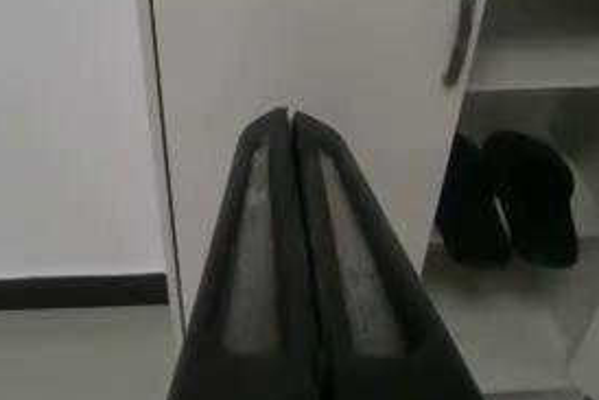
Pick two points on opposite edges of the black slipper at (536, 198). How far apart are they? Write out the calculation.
Physical size ≈ 10.0 cm
Edge pixels: (502, 207), (574, 189)
Apparent size = √((574 − 502)² + (207 − 189)²) = 74 px
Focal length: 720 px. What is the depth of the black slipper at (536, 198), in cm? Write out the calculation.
Depth = focal length × physical size / apparent size = 720 × 10.0 / 74 = 97.3 cm
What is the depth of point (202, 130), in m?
0.67
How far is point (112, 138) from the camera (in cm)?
108.4
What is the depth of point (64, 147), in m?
1.09
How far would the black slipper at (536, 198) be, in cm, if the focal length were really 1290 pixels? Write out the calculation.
Depth = focal length × physical size / apparent size = 1290 × 10.0 / 74 = 174.3 cm
